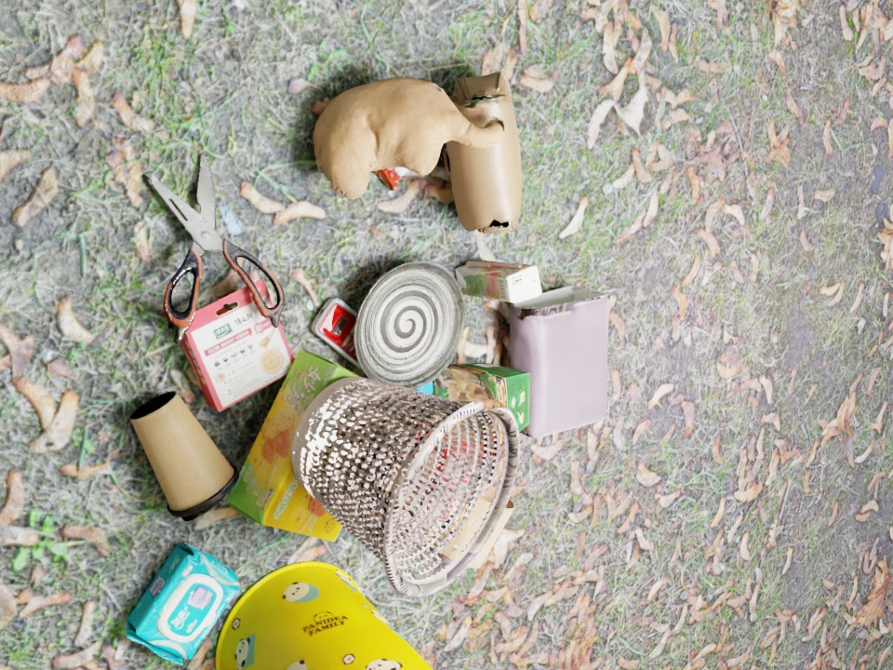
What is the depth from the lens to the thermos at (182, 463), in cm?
99.3
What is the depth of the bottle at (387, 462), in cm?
118.0
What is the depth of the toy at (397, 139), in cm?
100.7
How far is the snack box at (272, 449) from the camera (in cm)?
106.7
